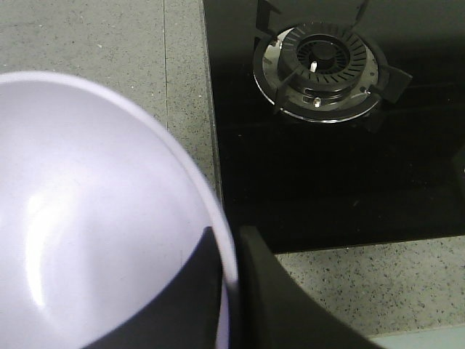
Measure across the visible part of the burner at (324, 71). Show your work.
True size ≈ 19.3 cm
Opposite edges: (253, 57), (404, 88)
Apparent size = √((404 − 253)² + (88 − 57)²) = 154 px
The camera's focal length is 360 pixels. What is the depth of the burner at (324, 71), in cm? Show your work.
Distance = focal length × true size / apparent size = 360 × 19.3 / 154 = 45.1 cm
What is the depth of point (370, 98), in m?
0.458
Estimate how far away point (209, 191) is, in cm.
10.8
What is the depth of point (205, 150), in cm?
43.7
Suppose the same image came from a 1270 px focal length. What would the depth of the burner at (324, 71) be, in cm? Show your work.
Distance = focal length × true size / apparent size = 1270 × 19.3 / 154 = 159.2 cm
